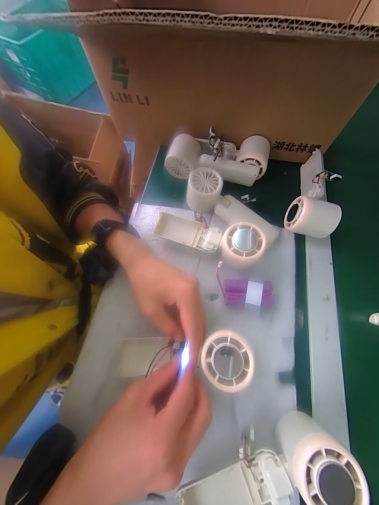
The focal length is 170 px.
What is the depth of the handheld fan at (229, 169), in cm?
31.1
